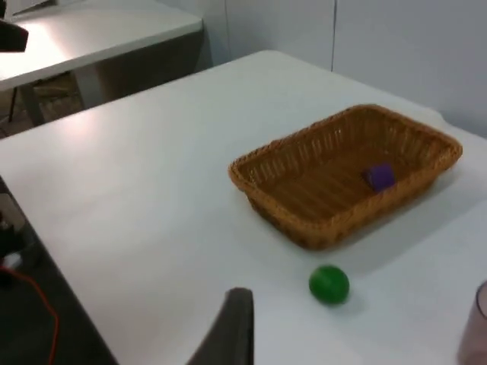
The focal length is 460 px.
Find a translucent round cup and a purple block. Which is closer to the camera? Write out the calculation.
Translucent round cup: at (472, 353), depth: about 42.2 cm
Purple block: at (379, 175), depth: about 66.2 cm
Compare the depths: 42.2 < 66.2
Answer: translucent round cup
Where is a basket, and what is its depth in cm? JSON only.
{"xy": [303, 182], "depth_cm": 70.2}
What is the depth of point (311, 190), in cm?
68.5
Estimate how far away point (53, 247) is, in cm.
63.0
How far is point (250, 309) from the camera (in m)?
0.10
